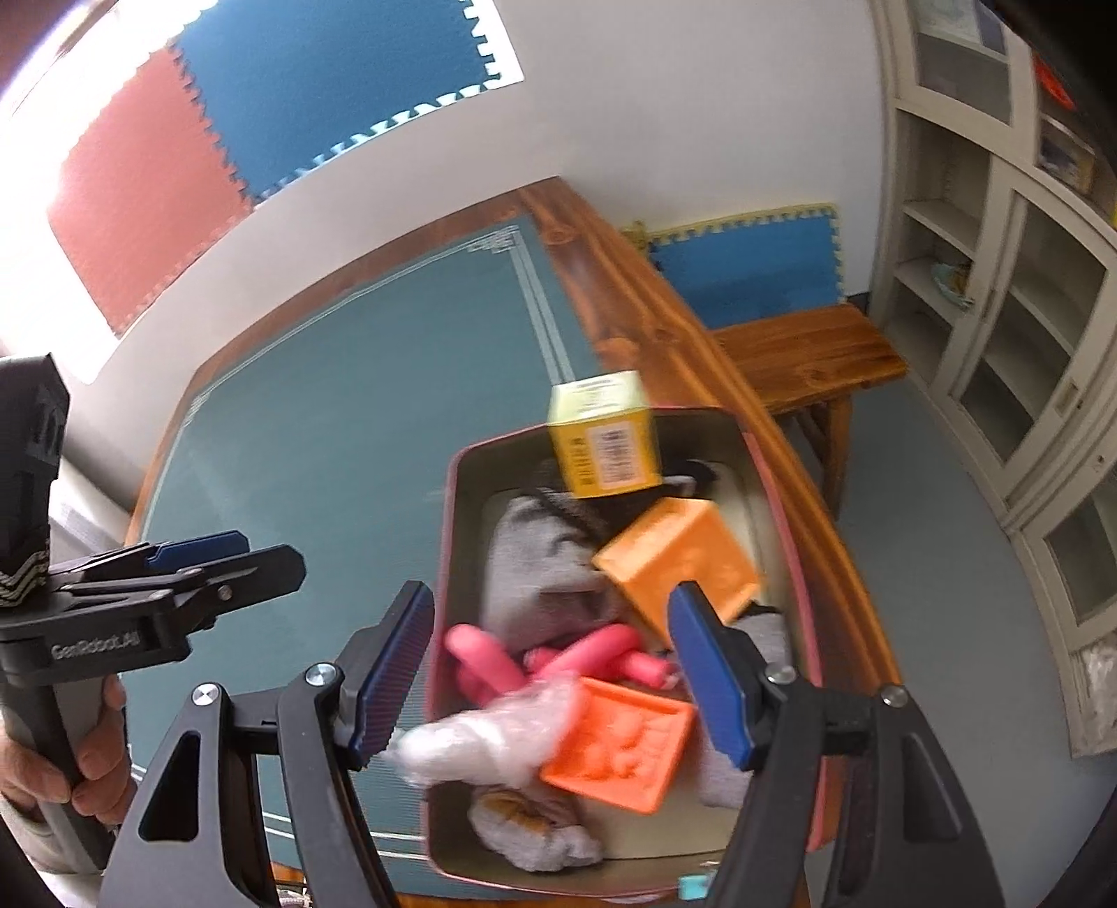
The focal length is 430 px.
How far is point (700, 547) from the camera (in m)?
0.18
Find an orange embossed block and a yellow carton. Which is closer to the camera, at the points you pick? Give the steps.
Orange embossed block: pixel (622, 751), depth ≈ 15.3 cm
Yellow carton: pixel (599, 420), depth ≈ 19.1 cm
Comparison: 15.3 < 19.1
Closer to the camera: orange embossed block
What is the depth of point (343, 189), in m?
0.63
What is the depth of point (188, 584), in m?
0.10
